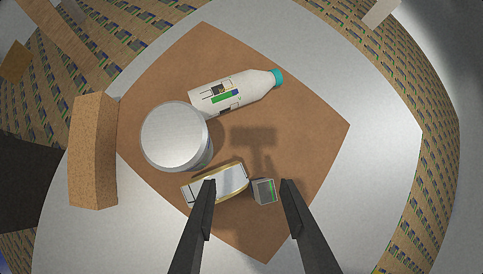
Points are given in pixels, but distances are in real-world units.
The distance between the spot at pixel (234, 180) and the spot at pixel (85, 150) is 225 mm.
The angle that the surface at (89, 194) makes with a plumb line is 90 degrees.
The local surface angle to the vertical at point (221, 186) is 79 degrees.
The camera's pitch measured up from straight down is 13 degrees.
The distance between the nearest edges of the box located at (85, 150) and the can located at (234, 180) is 132 mm.
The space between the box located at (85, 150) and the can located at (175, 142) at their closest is 110 mm.
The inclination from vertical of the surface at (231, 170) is 53 degrees.
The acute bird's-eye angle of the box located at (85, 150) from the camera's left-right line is 86 degrees.
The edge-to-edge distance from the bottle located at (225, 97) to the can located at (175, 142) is 7 mm.
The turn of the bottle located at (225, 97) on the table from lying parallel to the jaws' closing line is 25 degrees.
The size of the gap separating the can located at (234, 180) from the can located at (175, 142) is 8 mm.
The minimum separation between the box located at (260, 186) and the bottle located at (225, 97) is 106 mm.
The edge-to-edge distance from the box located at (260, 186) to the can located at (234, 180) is 5 mm.
